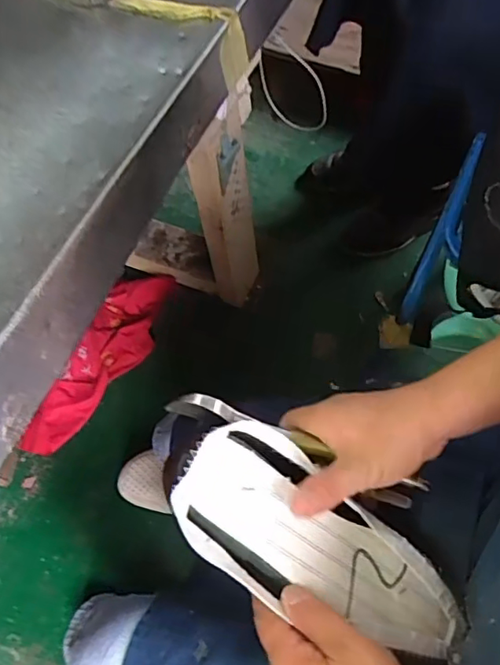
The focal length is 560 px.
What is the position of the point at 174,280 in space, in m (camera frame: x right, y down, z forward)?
(-0.151, -0.101, 1.168)

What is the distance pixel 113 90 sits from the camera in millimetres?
481

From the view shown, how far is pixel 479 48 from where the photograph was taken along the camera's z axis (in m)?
0.847

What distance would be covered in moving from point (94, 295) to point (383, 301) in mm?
841

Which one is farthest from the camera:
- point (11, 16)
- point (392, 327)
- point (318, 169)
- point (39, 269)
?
point (318, 169)

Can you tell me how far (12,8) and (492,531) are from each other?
604mm

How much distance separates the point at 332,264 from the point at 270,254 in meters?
0.134

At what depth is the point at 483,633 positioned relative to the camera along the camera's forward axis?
33.0 centimetres

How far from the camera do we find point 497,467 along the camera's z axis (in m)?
0.412

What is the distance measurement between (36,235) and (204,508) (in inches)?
8.93

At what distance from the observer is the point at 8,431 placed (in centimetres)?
37.3

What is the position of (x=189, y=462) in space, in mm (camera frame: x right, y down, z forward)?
(-40, 87, 369)

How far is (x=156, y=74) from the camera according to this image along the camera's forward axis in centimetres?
48.4

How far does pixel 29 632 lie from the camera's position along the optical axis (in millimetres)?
922

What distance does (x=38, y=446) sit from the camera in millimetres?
1086

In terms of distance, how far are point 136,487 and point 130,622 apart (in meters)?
0.553

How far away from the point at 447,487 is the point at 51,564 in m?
0.803

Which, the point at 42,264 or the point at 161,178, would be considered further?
the point at 161,178

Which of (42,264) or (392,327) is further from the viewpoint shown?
(392,327)

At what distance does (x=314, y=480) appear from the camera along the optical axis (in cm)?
35.8

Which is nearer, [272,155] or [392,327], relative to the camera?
[392,327]

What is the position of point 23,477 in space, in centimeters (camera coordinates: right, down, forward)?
(-42.6, 27.6, 106.2)

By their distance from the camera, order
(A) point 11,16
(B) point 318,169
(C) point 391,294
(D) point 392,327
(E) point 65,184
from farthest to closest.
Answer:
1. (B) point 318,169
2. (C) point 391,294
3. (D) point 392,327
4. (A) point 11,16
5. (E) point 65,184
